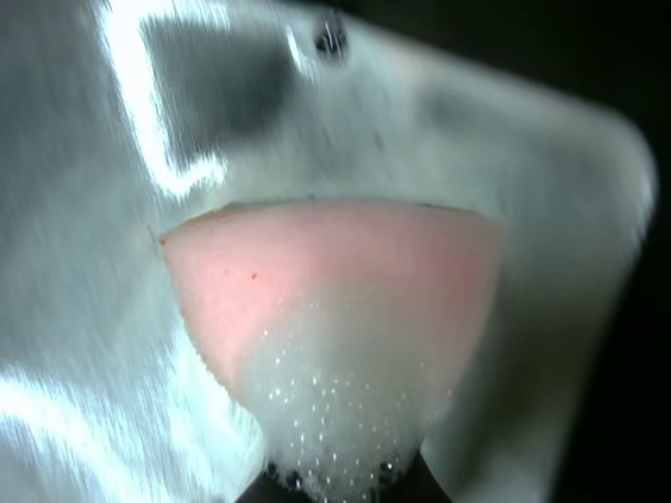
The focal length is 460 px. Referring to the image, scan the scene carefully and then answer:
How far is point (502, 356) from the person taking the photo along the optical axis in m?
0.111

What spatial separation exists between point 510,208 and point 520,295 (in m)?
0.021

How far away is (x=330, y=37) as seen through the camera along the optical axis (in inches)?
4.00

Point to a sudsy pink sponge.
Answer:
[336, 292]

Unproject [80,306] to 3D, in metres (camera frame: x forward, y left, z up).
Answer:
(0.108, 0.060, -0.013)

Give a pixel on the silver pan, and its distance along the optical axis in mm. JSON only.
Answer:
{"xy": [41, 210], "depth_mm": 105}

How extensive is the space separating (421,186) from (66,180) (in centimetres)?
8.2

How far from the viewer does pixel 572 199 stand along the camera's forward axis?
0.107m

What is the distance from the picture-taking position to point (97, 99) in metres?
0.103

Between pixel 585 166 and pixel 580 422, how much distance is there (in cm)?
6.4

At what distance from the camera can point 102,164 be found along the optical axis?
105 mm

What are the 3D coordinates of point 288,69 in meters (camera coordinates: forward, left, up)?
(0.103, 0.011, 0.041)

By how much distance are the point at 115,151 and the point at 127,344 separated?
0.045 metres

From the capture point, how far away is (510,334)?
11.0 centimetres

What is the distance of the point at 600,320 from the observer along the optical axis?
11.0cm

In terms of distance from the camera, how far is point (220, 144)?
0.106 metres
